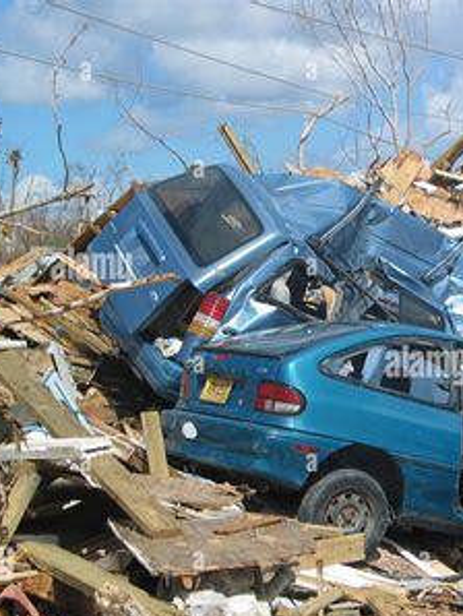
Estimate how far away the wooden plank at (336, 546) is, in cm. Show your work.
Edges: (298, 559), (365, 559)
True span: about 39.0 cm
Apparent span = 365 - 298 = 67 px
Focal length: about 1350 px
Distance from the camera = focal length * true span / apparent span = 1350 * 39.0 / 67 = 785.8 cm
